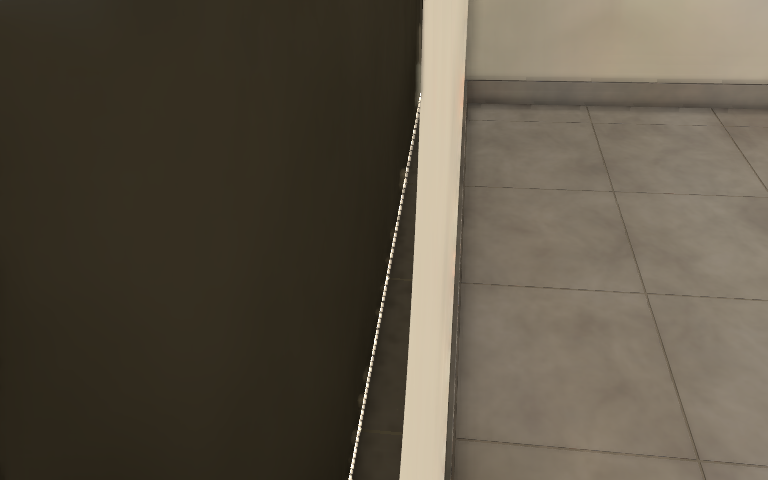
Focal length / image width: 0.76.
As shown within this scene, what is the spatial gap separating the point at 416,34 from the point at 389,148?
63.7cm

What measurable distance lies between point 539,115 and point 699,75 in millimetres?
465

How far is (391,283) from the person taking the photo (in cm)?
120.3

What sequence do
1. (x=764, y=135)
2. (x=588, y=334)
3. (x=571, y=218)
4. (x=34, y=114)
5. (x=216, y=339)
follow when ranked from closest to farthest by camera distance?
(x=34, y=114) < (x=216, y=339) < (x=588, y=334) < (x=571, y=218) < (x=764, y=135)

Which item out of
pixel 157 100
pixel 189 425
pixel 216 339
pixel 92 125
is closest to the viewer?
pixel 92 125

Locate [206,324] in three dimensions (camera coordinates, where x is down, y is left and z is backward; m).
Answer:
(0.049, 0.103, -0.341)

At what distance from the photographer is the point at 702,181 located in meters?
1.45

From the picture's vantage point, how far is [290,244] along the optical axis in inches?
19.90

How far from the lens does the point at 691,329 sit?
3.527 feet

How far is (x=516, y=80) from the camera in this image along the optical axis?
1784 millimetres

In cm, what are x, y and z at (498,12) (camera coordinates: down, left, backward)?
(-64.5, -32.5, -167.1)

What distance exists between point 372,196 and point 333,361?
1.110 feet

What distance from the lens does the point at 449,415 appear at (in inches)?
33.98

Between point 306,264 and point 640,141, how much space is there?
1.34 m

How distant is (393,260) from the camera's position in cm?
126.0

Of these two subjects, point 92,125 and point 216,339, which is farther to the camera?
point 216,339

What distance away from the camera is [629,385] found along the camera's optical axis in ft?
3.23

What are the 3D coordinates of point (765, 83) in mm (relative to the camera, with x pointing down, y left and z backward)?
(-451, -1100, -1699)

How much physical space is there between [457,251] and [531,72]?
2.810 ft

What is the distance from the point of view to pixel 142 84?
26.1cm

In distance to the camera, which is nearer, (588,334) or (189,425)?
(189,425)

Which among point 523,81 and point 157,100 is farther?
point 523,81

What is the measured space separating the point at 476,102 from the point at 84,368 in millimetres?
1726
